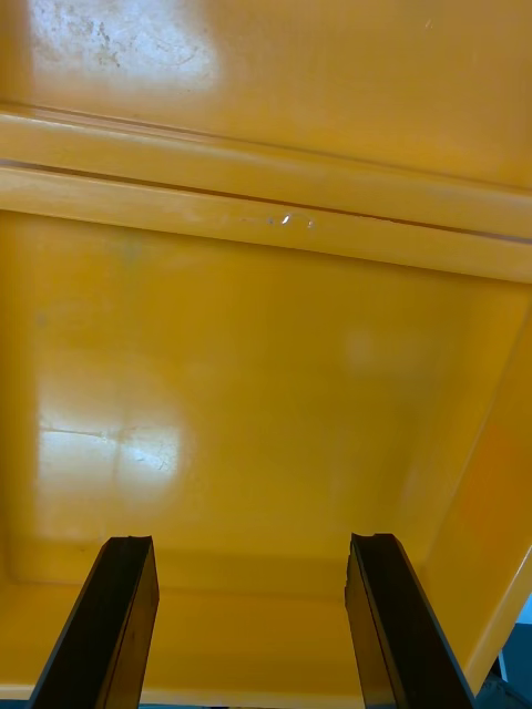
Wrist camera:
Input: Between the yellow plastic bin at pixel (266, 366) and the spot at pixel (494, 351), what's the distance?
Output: 13.4 cm
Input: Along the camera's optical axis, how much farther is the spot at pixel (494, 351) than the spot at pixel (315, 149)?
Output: 4.7 cm
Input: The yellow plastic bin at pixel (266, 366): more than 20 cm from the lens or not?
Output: Yes
